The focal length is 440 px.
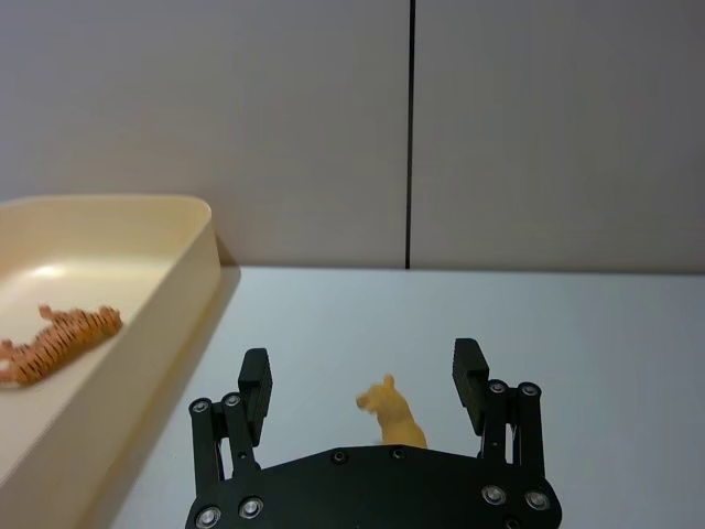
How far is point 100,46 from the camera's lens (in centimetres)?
35.4

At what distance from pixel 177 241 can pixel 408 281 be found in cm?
23.6

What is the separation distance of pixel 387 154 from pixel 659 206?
0.833 ft

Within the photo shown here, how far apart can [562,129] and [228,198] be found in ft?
1.024

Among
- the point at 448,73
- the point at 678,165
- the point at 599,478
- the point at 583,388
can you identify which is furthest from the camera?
the point at 678,165

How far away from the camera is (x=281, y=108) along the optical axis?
376 millimetres

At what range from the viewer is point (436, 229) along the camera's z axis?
435 millimetres

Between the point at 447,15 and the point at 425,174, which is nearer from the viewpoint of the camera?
the point at 447,15

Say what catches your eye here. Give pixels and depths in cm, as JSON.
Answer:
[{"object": "small yellow toy animal", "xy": [391, 417], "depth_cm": 23.6}]

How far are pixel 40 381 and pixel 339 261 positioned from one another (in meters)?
0.282

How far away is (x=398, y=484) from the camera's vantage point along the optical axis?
0.107 m

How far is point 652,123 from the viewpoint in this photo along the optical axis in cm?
35.9

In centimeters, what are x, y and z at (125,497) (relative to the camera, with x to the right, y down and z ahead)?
(-13.8, 14.3, 26.3)

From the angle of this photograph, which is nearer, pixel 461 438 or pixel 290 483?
pixel 290 483

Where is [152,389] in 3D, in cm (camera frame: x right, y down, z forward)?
(-14.4, 9.1, 31.6)

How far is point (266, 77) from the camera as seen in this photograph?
361 mm

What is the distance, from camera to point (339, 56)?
1.145 feet

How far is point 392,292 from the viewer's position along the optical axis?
1.380ft
